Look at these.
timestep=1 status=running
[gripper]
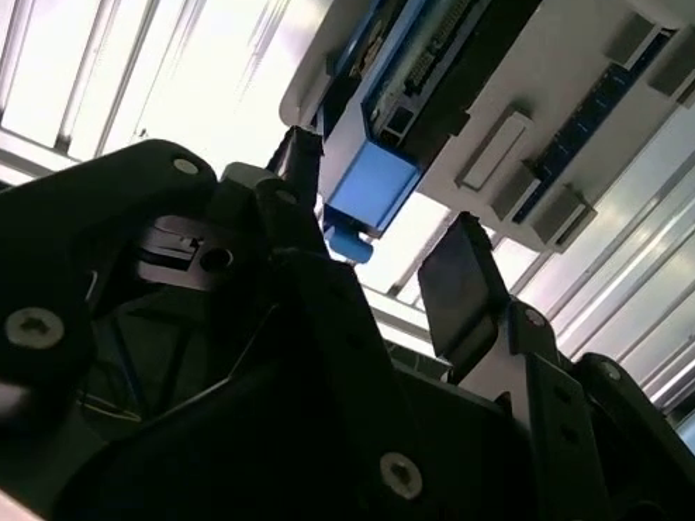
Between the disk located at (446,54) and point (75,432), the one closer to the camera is point (75,432).
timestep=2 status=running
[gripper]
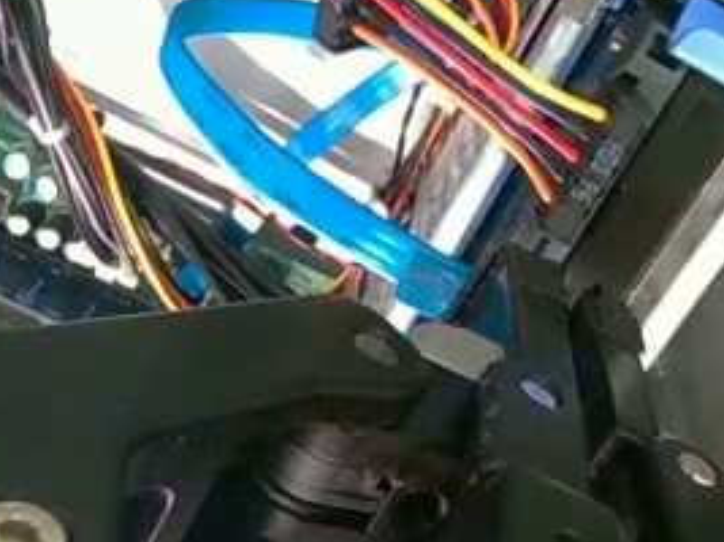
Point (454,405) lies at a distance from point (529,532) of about 3.3 centimetres.
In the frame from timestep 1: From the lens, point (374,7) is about 27.5 centimetres away.
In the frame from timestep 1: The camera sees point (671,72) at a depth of 31.1 centimetres.
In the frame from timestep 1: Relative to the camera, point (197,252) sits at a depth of 10.4 centimetres.
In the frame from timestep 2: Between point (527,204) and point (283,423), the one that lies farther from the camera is point (527,204).
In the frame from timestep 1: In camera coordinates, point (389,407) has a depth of 7.5 centimetres.
